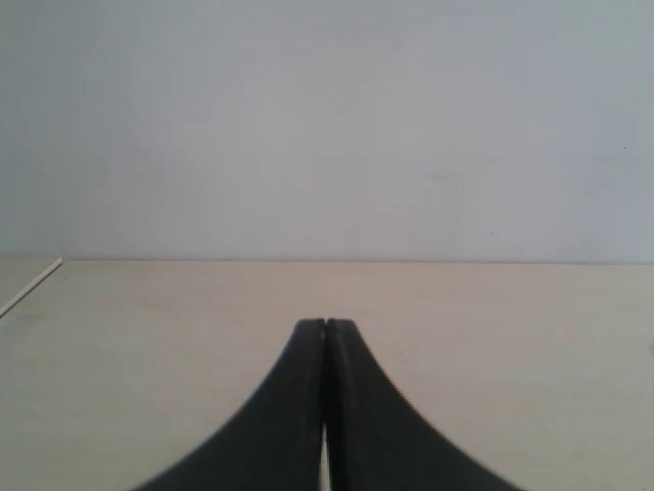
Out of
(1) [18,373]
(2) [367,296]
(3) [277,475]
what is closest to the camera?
(3) [277,475]

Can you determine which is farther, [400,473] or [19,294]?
[19,294]

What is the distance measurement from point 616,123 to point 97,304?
0.649m

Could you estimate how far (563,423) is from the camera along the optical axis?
40.7cm

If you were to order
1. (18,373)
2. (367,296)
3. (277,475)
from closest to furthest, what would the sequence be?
(277,475) < (18,373) < (367,296)

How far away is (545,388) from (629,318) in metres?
0.170

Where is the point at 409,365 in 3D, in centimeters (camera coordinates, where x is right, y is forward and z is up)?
(8.1, 48.2, -13.6)

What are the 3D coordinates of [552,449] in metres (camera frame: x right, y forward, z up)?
(0.171, 0.383, -0.171)

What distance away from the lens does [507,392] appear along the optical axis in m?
0.445

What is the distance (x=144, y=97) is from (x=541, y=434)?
529 millimetres

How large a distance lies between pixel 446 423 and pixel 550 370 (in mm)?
127

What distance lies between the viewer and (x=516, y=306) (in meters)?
0.577

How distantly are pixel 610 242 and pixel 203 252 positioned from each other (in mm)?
539

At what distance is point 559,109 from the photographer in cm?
58.5

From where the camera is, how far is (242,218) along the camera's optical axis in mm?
665

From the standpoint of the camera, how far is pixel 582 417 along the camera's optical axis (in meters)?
0.412

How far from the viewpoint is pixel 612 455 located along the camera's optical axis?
37.6 centimetres

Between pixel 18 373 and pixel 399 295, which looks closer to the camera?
pixel 18 373

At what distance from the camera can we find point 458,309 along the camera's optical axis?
57.4cm

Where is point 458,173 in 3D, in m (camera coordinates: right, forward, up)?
(0.165, 0.623, 0.061)

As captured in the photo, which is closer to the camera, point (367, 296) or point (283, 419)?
point (283, 419)

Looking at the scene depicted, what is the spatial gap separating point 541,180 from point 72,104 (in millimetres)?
573

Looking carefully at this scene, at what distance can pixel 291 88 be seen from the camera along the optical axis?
57.9cm
